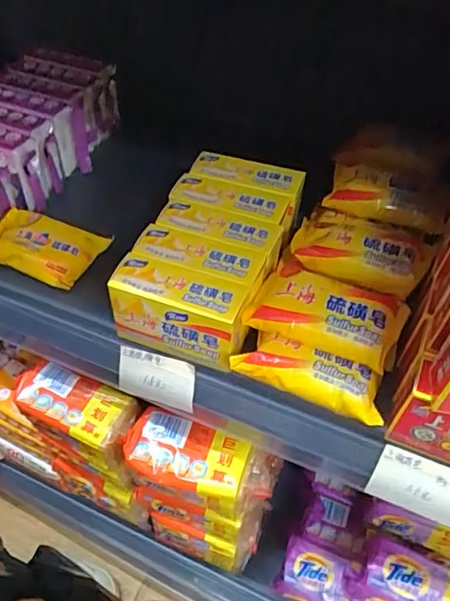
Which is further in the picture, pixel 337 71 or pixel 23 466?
pixel 23 466

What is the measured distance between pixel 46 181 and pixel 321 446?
0.384m

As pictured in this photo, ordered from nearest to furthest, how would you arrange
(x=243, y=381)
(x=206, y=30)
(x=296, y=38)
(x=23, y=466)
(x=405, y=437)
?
(x=405, y=437) → (x=243, y=381) → (x=296, y=38) → (x=206, y=30) → (x=23, y=466)

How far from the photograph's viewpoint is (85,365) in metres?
0.433

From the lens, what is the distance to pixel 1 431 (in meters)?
0.596

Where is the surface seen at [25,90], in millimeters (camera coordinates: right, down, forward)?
(-216, -223, 557)

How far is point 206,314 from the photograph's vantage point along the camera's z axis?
357mm

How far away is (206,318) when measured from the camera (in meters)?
0.359

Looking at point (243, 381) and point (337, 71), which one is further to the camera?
point (337, 71)

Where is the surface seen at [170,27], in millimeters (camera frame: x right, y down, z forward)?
(-55, -261, 523)

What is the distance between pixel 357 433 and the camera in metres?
0.369

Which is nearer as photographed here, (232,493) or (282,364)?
(282,364)

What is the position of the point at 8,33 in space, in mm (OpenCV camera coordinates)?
(-289, -349, 692)

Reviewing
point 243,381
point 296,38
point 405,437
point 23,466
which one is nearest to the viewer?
point 405,437

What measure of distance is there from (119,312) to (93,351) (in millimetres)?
57

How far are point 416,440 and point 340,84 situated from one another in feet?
1.053

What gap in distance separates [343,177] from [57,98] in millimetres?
312

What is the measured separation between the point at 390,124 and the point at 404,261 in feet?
0.637

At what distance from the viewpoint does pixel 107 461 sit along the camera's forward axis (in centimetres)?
46.7

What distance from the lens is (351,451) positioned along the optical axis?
0.374 m

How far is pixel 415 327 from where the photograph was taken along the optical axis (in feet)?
1.250

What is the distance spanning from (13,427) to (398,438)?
1.416 feet

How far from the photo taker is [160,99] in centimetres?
65.5
